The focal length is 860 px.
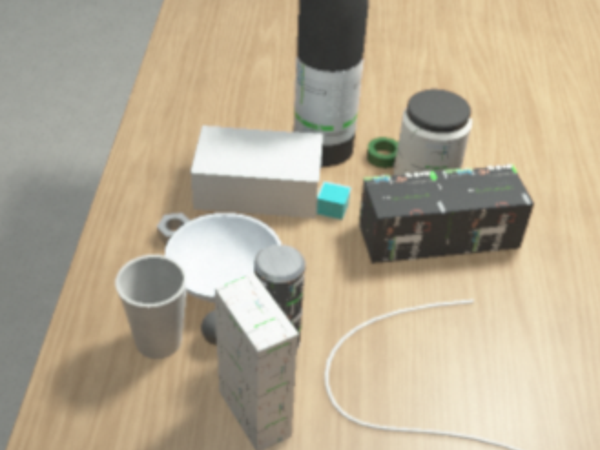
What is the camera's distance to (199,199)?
3.642 ft

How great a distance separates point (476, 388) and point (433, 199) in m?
0.235

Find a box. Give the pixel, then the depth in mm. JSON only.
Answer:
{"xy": [256, 172], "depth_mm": 1084}

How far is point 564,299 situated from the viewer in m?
1.033

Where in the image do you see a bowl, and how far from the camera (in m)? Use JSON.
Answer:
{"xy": [217, 250], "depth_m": 1.061}

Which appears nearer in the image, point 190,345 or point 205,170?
point 190,345

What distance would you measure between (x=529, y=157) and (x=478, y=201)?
0.231m

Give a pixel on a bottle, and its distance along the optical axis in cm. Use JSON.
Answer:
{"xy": [331, 51], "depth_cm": 107.0}

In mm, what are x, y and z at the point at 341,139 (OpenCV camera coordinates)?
(57, -116, 1170)

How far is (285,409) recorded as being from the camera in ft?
2.740

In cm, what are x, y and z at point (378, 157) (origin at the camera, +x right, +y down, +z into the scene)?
(10.8, -9.3, 118.8)

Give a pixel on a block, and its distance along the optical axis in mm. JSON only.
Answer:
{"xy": [332, 201], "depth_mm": 1102}

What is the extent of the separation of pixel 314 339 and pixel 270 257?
0.144 metres

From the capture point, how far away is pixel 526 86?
1360 millimetres

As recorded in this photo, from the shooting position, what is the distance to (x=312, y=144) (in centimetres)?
112.8

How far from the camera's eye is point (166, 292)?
3.101 ft

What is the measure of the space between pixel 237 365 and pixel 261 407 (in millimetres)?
46

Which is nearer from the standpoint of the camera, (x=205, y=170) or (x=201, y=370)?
(x=201, y=370)

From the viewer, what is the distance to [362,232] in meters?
1.097

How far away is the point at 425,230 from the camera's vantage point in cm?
103.8
